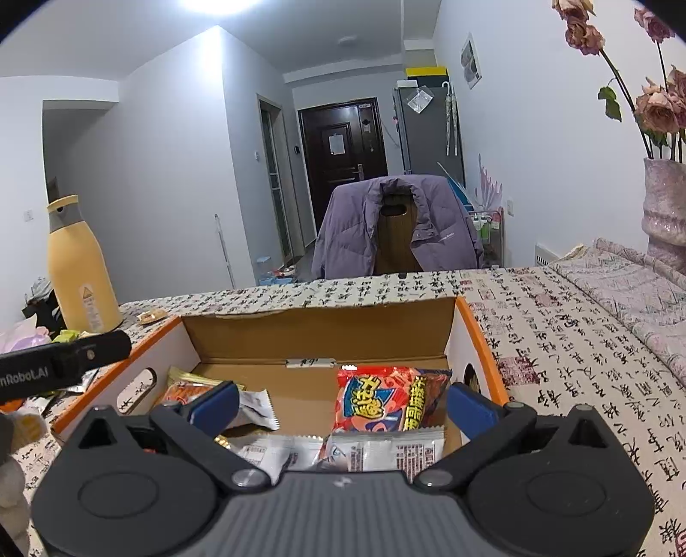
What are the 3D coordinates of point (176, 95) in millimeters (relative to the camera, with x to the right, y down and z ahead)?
(-1567, -1996, 2168)

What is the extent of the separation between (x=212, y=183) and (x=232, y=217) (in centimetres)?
37.9

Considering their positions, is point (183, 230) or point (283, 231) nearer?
point (183, 230)

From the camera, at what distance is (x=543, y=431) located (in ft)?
0.240

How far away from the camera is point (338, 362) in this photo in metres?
0.346

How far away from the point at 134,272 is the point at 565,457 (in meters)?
3.767

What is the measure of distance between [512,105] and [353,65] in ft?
10.836

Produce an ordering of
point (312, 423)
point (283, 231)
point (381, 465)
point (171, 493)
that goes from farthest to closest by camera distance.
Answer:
point (283, 231)
point (312, 423)
point (381, 465)
point (171, 493)

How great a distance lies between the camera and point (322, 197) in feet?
14.925

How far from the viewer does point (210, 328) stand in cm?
35.8

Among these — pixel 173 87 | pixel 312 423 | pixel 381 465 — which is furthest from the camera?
pixel 173 87

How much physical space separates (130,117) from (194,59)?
0.909m

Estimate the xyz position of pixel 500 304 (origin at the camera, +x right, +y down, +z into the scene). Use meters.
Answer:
(0.225, -0.007, 0.422)

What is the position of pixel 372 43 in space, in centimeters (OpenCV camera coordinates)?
(35.3, -328.2, 290.1)

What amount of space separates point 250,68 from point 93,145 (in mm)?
1992

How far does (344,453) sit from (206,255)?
2.979m

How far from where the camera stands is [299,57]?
10.245 feet

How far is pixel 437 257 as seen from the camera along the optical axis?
3.460ft

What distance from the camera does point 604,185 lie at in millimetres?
667

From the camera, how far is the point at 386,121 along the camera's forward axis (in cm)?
397.0

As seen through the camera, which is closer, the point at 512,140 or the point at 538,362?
the point at 538,362

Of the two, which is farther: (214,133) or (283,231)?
(283,231)

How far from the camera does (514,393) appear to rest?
0.254m
